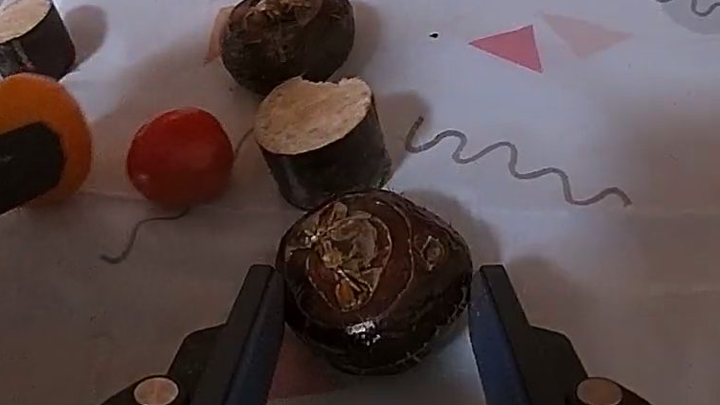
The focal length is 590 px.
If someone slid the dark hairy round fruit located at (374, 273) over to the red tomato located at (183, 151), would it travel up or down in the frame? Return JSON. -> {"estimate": "up"}
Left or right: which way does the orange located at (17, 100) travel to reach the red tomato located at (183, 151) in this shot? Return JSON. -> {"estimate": "right"}
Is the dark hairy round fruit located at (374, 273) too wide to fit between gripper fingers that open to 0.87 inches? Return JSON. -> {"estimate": true}
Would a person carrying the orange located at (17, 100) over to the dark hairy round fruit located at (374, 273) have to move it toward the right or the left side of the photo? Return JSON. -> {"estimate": "right"}
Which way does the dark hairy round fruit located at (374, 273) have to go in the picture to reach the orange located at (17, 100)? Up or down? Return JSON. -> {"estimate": "up"}
